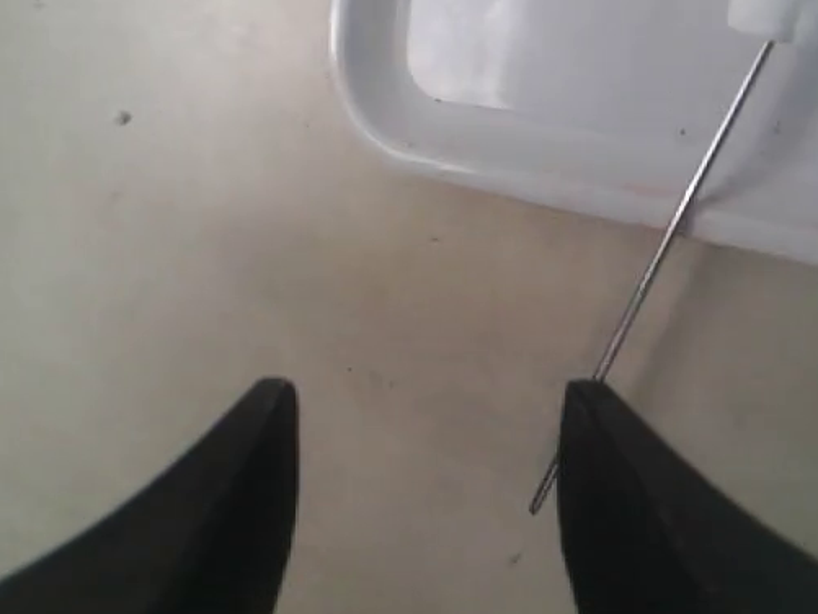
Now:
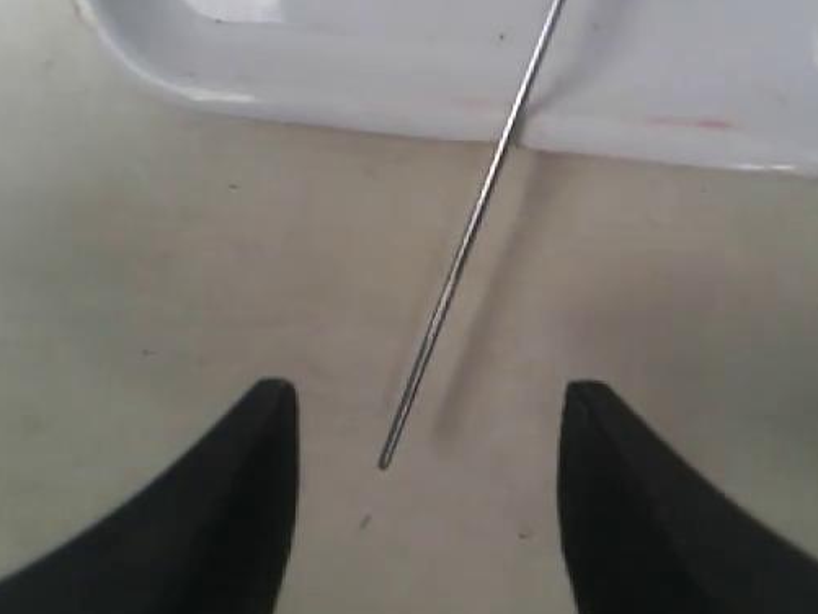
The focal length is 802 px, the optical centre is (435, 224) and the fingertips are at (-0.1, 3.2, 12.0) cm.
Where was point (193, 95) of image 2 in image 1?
[411, 162]
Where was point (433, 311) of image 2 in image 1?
[593, 373]
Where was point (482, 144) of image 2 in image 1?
[653, 230]
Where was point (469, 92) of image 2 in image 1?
[646, 181]
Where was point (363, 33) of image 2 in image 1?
[560, 120]
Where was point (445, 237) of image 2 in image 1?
[609, 310]
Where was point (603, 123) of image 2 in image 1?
[770, 223]
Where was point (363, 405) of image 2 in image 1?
[525, 452]
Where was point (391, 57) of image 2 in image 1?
[580, 144]
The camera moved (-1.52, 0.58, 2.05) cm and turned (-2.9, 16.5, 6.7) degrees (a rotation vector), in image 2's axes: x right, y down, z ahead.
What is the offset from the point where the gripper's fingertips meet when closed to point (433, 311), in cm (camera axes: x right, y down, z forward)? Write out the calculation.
Same point in image 1: (593, 373)
Lens distortion: small
Corrected for the turn = (593, 373) rotated by (2.9, -16.5, -6.7) degrees = (374, 323)
Parallax in x = 374 - 433 = -59 px
Pixels from centre = 374 - 435 = -61 px
Depth = (focal length × move right - pixels from centre × move ahead) / parallax = (802 × (-1.52) - (-61) × 2.05) / (-59) = (-1219.04 - (-125.05)) / (-59) = -1093.99 / (-59) = 18.5 cm
Right of the camera = (x - centre x) × depth / focal length = (433 - 435) × 18.5 / 802 = 0.0 cm
Down from the camera = (y - centre y) × depth / focal length = (311 - 224) × 18.5 / 802 = 2.0 cm
Offset = (right, down, depth) - fingertips = (0.0, 2.0, 18.5) - (-0.1, 3.2, 12.0) = (0.1, -1.2, 6.5) cm
Would the fingertips close on that exact spot? no
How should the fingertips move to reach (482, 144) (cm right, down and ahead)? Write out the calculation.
Same point in image 1: (653, 230)
Lens distortion: small
Corrected for the turn = (653, 230) rotated by (2.9, -16.5, -6.7) degrees = (414, 178)
Parallax in x = 414 - 482 = -68 px
Pixels from centre = 414 - 435 = -21 px
Depth = (focal length × move right - pixels from centre × move ahead) / parallax = (802 × (-1.52) - (-21) × 2.05) / (-68) = (-1219.04 - (-43.05)) / (-68) = -1175.99 / (-68) = 17.3 cm
Right of the camera = (x - centre x) × depth / focal length = (482 - 435) × 17.3 / 802 = 1.0 cm
Down from the camera = (y - centre y) × depth / focal length = (144 - 224) × 17.3 / 802 = -1.7 cm
Offset = (right, down, depth) - fingertips = (1.0, -1.7, 17.3) - (-0.1, 3.2, 12.0) = (1.1, -4.9, 5.3) cm
Would the fingertips close on that exact spot? no
